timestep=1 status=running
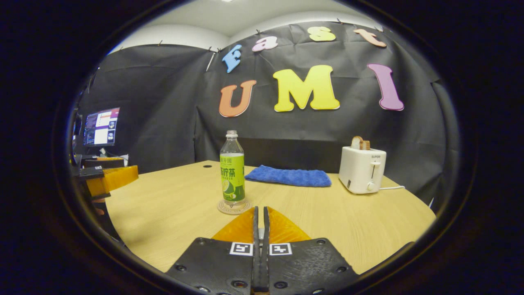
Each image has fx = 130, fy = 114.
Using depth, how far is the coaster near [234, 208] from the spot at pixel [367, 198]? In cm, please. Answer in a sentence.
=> It's about 39.9 centimeters.
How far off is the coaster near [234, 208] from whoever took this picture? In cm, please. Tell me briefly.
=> 29.1 centimeters from the camera.
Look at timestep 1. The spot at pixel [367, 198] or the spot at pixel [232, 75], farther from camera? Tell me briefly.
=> Farther: the spot at pixel [232, 75]
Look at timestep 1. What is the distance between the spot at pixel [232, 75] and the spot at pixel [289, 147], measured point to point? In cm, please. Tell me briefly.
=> About 81.3 centimeters apart.
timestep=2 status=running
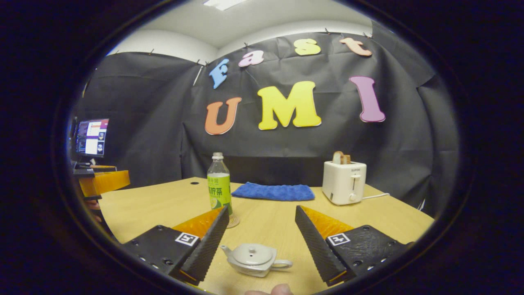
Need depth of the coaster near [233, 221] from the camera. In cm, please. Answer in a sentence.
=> Its depth is about 30.4 centimeters.
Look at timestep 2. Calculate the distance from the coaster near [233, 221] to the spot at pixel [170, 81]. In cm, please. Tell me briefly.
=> Roughly 150.1 centimeters in a straight line.
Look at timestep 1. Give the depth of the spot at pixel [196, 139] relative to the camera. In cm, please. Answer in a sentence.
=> The depth is 103.6 centimeters.
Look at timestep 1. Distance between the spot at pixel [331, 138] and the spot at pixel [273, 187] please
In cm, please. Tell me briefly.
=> Around 36.8 centimeters, point to point.
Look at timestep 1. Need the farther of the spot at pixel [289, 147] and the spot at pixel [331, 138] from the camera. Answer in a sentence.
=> The spot at pixel [289, 147] lies farther out.
